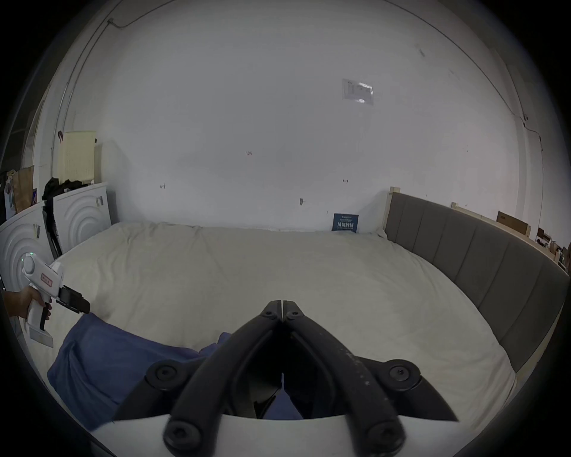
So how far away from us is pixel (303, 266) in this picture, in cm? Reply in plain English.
The depth of pixel (303, 266) is 63.4 centimetres.
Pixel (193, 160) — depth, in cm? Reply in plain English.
Measured from the camera, pixel (193, 160) is 94.1 centimetres away.
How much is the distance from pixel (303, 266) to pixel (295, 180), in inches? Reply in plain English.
Taking depth into account, pixel (303, 266) and pixel (295, 180) are 22.7 inches apart.
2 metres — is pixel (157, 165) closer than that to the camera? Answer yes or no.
yes
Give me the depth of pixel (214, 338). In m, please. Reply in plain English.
Seen from the camera, pixel (214, 338) lies at a depth of 0.305 metres.
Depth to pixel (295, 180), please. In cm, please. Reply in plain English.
The camera sees pixel (295, 180) at a depth of 100.7 centimetres.
